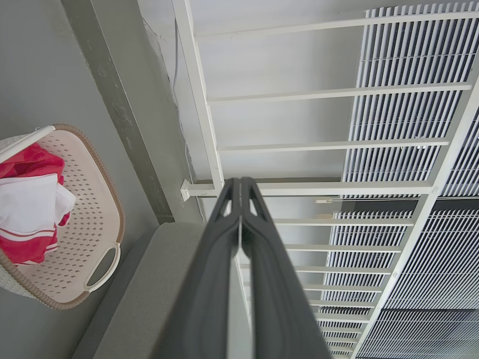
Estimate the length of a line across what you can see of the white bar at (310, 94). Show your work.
True size ≈ 80.0 cm
Edge pixels: (207, 100), (471, 85)
Size in the image = √((471 - 207)² + (100 - 85)²) = 264 px
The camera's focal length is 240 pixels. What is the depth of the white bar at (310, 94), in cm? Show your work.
Depth = focal length × true size / size in the image = 240 × 80.0 / 264 = 72.7 cm
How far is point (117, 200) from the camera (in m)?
0.53
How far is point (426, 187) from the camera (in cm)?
90.0
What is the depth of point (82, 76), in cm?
61.9
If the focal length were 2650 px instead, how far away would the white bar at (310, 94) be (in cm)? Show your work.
Depth = focal length × true size / size in the image = 2650 × 80.0 / 264 = 803.0 cm
